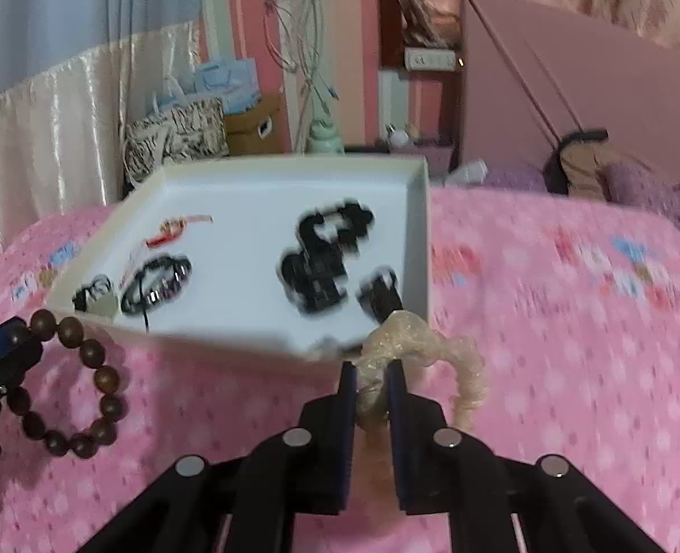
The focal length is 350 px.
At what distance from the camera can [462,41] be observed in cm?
75.5

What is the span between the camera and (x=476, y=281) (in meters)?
0.257

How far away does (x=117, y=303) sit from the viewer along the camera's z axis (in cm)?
27.4

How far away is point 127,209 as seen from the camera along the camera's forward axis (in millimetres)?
351

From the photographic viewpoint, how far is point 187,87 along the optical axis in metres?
0.940

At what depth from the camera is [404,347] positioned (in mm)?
124

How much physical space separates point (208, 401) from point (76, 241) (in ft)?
0.966

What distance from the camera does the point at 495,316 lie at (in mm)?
230

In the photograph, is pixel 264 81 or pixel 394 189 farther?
pixel 264 81

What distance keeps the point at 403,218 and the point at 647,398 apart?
0.862ft

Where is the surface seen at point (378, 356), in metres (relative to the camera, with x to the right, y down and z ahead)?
(0.013, 0.028, 0.119)

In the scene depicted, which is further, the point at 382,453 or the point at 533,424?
the point at 533,424

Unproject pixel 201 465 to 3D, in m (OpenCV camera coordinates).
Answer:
(-0.031, 0.040, 0.063)

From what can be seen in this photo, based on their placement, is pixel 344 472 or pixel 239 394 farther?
pixel 239 394

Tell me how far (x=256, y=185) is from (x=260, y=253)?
0.123 meters

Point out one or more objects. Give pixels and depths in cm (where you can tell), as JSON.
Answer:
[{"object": "pale beige crystal bracelet", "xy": [460, 367]}, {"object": "black cord", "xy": [157, 281]}, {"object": "red charm", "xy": [170, 233], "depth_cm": 34.1}, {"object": "pink headboard", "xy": [625, 94], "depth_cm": 70.8}, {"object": "pink bedspread", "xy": [569, 361], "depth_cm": 19.3}]

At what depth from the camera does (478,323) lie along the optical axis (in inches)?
9.03

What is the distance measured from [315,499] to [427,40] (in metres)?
1.104
